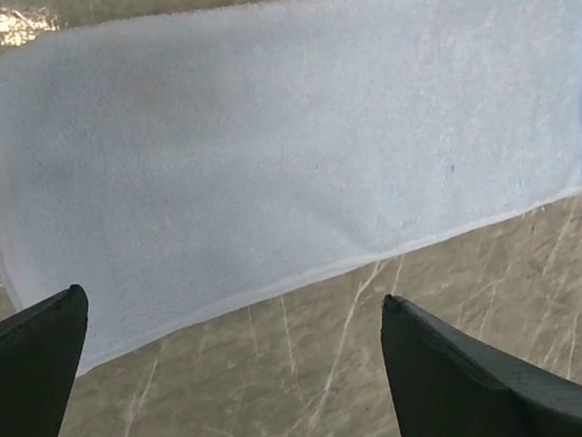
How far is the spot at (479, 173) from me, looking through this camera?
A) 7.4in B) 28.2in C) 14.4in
C)
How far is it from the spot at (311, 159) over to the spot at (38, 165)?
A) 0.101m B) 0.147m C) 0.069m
B)
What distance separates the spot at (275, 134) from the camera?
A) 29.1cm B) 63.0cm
A)
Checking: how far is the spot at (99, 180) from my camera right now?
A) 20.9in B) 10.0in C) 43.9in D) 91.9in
B)
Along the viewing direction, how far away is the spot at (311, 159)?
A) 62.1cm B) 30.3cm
B)
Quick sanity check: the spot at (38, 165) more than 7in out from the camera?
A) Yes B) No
A)
